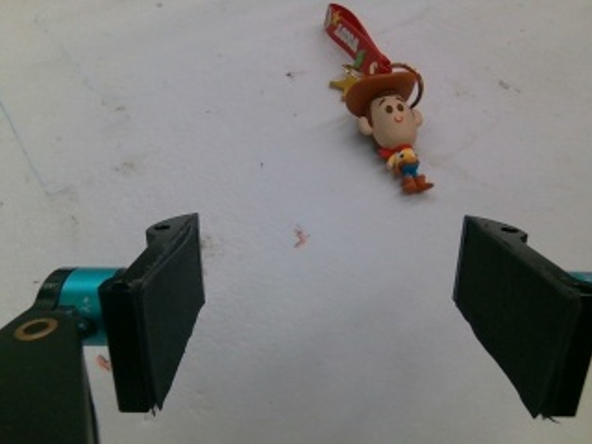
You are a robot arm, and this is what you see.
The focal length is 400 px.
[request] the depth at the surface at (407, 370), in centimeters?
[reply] 15.7 cm.
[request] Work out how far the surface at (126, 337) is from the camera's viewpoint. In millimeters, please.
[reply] 69 mm.
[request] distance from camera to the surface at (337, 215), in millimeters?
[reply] 203 mm.
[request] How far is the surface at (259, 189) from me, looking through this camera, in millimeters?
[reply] 213 mm.
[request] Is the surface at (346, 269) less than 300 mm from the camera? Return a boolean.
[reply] True
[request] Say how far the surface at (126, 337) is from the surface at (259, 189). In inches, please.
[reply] 5.9 in.
